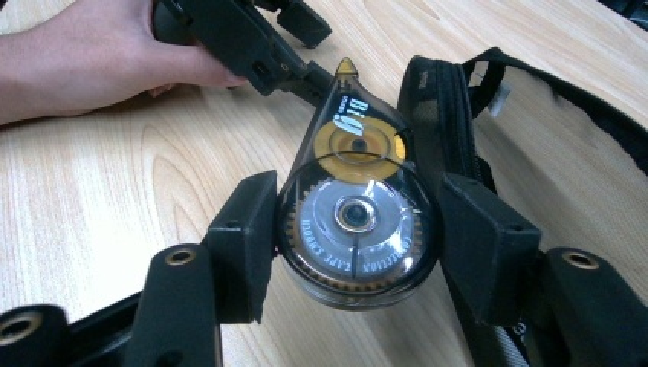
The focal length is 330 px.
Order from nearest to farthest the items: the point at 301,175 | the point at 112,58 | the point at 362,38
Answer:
the point at 301,175 → the point at 112,58 → the point at 362,38

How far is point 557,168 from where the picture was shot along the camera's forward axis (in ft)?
0.765

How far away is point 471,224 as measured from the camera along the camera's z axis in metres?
0.080

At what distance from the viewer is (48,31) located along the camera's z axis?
192 mm

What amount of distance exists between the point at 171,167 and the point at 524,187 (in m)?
0.232

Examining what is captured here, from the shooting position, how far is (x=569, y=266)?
6.3cm

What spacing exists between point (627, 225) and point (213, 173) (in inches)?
10.52

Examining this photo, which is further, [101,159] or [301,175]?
[101,159]

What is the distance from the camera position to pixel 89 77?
189 millimetres

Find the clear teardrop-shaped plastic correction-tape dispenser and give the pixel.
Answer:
[355,207]

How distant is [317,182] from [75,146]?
0.197 metres

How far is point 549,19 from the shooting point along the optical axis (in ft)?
1.110

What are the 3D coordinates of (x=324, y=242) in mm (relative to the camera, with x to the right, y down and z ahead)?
(0, 16, 87)

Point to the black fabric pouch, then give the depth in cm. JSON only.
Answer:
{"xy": [459, 115], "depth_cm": 14.3}

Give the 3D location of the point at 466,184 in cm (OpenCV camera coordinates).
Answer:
(3.9, 0.0, 8.9)

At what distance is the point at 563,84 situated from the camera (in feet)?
0.524

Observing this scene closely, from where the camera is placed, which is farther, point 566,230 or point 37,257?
point 566,230

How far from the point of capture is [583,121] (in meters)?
0.160

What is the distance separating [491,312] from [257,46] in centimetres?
16.1
